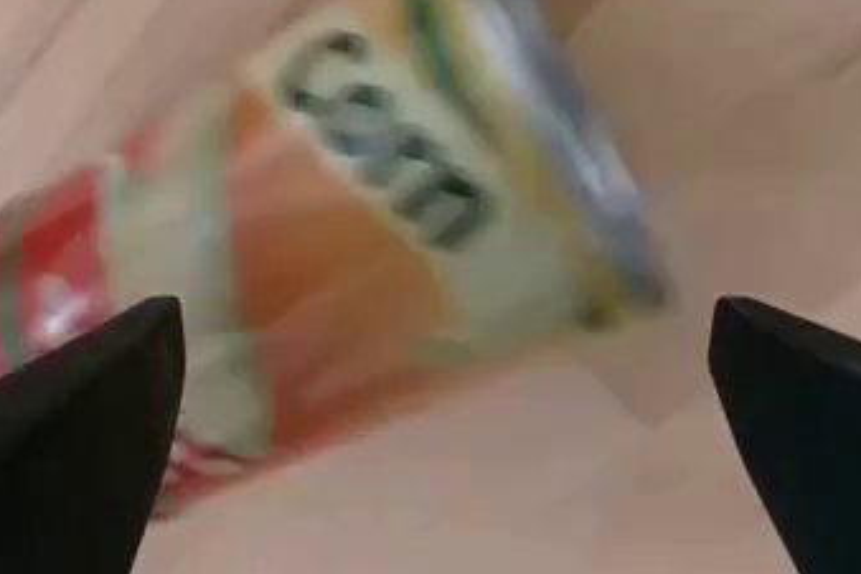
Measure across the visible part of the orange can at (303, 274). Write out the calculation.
Real span: about 5.8 cm
Endpoints: (205, 90), (380, 419)
Apparent span = sqrt((380 - 205)^2 + (419 - 90)^2) = 373 px
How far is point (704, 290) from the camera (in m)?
0.169
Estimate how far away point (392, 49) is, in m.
0.111
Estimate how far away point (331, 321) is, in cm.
11.7
